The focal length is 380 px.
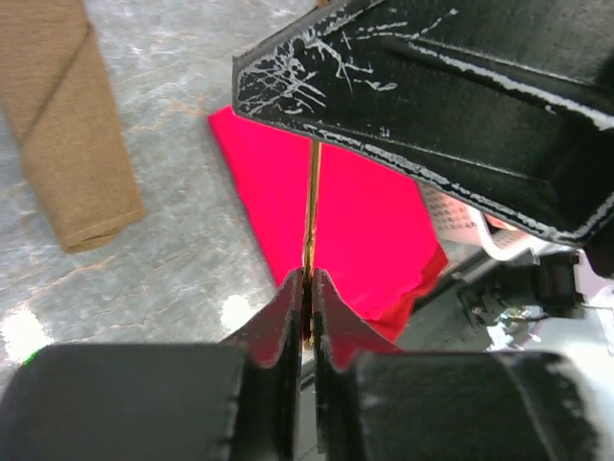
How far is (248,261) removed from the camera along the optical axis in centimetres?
40.2

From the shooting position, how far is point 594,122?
6.4 centimetres

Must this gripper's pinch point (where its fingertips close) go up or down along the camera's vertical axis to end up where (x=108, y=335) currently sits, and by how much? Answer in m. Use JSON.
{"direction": "down", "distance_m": 0.073}

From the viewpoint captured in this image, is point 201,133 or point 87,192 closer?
point 87,192

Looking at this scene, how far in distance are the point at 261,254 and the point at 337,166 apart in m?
0.136

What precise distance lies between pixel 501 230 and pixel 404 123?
1.641ft

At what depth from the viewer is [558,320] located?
2.186 feet

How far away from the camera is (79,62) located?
0.322 meters

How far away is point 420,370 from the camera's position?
3.3cm

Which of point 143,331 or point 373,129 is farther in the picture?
point 143,331

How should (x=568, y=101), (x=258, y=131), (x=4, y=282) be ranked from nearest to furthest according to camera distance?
1. (x=568, y=101)
2. (x=4, y=282)
3. (x=258, y=131)

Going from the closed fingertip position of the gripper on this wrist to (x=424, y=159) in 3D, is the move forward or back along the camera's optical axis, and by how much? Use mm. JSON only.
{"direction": "back", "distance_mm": 66}

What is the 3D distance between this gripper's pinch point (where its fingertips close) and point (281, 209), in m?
0.252

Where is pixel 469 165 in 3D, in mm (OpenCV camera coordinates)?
(35, -15, 83)

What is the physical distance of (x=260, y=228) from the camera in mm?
392

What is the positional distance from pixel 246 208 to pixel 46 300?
0.628ft

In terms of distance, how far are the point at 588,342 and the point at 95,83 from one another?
87.6cm

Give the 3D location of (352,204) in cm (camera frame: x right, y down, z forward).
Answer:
(4.7, -3.3, 44.4)

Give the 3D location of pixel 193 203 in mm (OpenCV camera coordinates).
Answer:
(-121, -30, 382)

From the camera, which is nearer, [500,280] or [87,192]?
[87,192]

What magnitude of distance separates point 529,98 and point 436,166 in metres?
0.021

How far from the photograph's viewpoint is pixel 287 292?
118 millimetres

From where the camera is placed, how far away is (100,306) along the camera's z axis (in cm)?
32.9

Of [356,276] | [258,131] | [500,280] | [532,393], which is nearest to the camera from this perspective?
[532,393]

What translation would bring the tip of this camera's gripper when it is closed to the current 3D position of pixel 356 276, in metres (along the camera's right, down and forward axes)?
(0.052, 0.031, 0.278)

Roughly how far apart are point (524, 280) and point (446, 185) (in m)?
0.536

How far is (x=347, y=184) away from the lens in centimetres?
44.6
